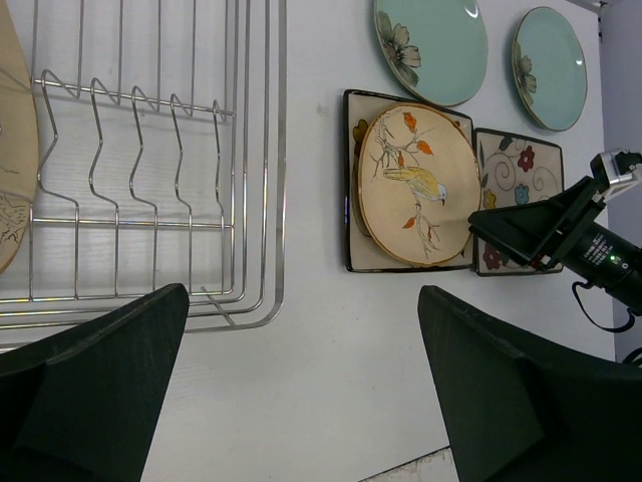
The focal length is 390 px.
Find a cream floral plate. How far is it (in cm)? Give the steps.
Location: (419, 190)
Opposite edges: (419, 104), (419, 265)
Apparent span = 265 − 104 = 161 px
Real span ≈ 19.3 cm
Depth = focal length × real span ÷ apparent span = 390 × 19.3 ÷ 161 = 46.8 cm
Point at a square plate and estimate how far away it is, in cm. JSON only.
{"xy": [520, 166], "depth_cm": 59.6}
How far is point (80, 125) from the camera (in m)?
0.334
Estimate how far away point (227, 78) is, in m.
0.397
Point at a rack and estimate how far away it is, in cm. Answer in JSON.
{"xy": [162, 188], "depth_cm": 36.5}
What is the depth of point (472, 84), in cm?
53.9
